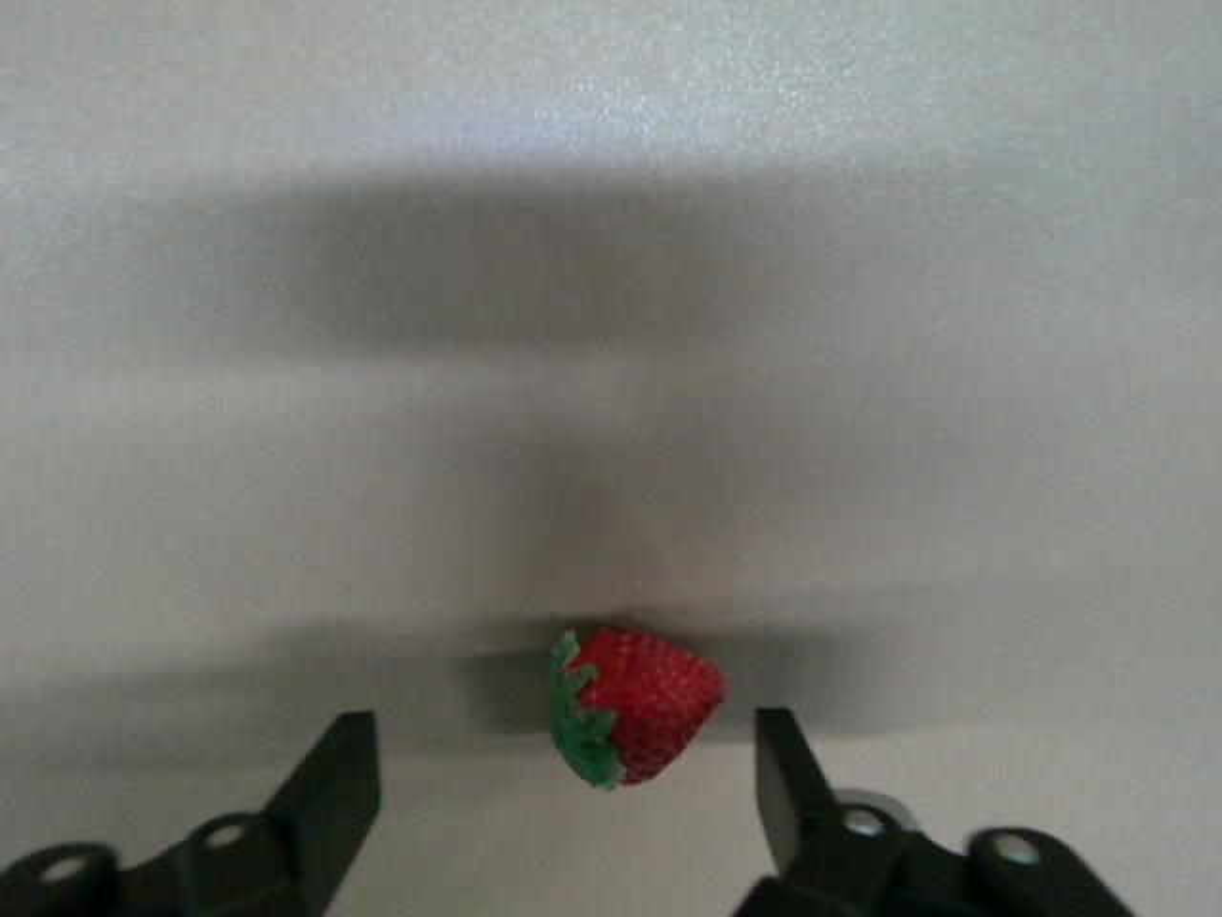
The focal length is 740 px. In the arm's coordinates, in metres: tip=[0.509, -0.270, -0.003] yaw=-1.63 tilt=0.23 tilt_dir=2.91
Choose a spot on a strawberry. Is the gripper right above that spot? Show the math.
Strawberry: at (631, 698)
Going straight down, the gripper lands at: (567, 729)
Gap right in the image ≈ 0.014 m
Gap up in the image ≈ 0.021 m
Image right, in the arm's axes = (cos(yaw), sin(yaw)) = (cos(-1.63), sin(-1.63)) = (-0.059, -0.998)
Image up, in the arm's axes = (-sin(yaw), cos(yaw)) = (0.998, -0.059)
Move = gap right * image right + gap up * image up = 0.014 * (-0.059, -0.998) + 0.021 * (0.998, -0.059) = (0.020, -0.015) m
Goal = tip + move = (0.509, -0.270) + (0.020, -0.015) = (0.529, -0.285) m
Distance to move = sqrt(0.020^2 + (-0.015)^2) = 0.025 m
Lined up (within 0.02 m)? 0.025 >= 0.02, so no
